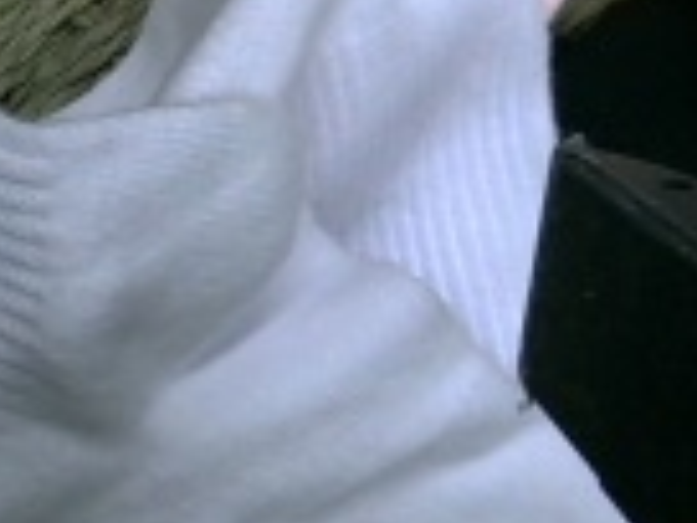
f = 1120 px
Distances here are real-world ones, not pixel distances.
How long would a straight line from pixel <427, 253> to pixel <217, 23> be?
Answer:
0.061 m
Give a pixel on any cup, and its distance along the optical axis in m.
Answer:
not visible
